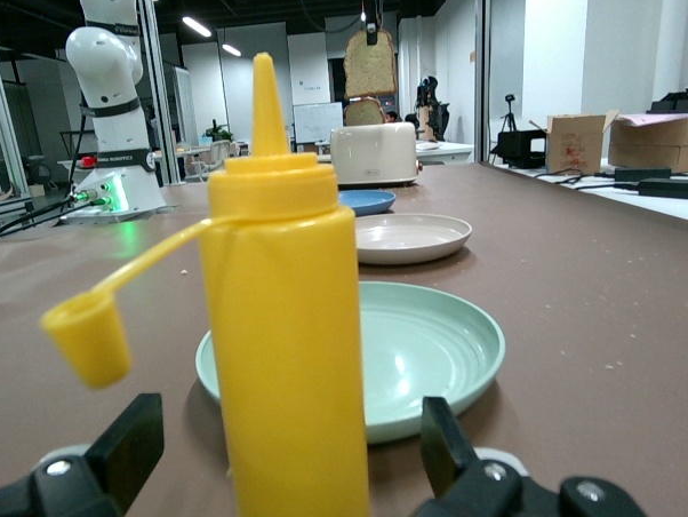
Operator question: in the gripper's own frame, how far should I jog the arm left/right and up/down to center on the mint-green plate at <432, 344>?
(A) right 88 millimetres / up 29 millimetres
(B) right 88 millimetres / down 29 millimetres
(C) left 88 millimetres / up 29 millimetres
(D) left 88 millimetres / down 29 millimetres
B
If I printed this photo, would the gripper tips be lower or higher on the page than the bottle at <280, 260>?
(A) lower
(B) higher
A
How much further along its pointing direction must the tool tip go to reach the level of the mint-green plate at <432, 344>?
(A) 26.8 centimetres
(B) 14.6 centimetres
B
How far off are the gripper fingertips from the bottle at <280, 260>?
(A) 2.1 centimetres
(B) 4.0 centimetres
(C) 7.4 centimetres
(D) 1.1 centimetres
C
